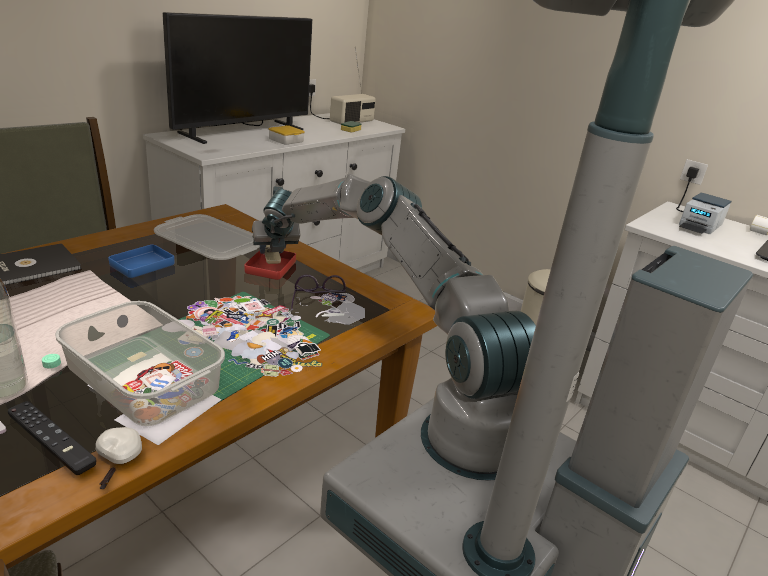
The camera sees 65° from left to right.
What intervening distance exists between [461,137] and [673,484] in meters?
2.479

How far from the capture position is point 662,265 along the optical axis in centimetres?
64.5

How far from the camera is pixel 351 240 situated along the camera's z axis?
3.104 meters

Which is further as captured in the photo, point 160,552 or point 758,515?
point 758,515

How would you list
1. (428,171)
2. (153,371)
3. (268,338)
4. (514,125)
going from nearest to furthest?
(153,371) → (268,338) → (514,125) → (428,171)

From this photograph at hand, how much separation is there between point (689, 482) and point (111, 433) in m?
1.987

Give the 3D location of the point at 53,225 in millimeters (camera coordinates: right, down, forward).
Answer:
(-1068, -202, 1929)

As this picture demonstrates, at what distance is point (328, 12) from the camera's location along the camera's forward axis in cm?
296.7

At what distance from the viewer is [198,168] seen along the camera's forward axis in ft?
7.437

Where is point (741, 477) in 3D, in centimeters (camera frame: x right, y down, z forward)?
(127.5, 67.6, 212.8)

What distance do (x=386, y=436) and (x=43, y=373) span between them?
67.0 cm

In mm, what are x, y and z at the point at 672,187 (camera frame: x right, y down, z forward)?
(1167, -406, 2413)

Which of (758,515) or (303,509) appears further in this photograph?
(758,515)

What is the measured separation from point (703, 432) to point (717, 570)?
0.497 m

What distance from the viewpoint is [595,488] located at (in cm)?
71.1

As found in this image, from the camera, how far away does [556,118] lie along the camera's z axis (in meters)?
2.650

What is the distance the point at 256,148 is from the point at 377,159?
75.4cm

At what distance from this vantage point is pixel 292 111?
9.132ft

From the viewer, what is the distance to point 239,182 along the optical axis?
2415 mm

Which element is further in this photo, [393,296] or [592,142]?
[393,296]

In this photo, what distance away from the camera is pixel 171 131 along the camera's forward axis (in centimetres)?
253.2

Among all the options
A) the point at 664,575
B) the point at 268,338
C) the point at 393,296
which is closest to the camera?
the point at 268,338

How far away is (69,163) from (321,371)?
126.1cm
